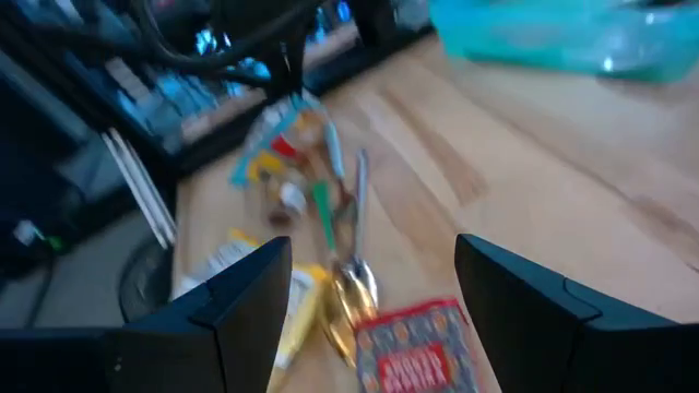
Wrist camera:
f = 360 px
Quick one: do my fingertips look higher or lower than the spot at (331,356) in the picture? In the picture, the fingertips appear higher than the spot at (331,356).
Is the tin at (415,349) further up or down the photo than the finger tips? In the photo, the tin at (415,349) appears further down.
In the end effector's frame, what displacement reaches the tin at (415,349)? 2.5 cm right, 9.0 cm down and 5.4 cm forward, relative to the hand.
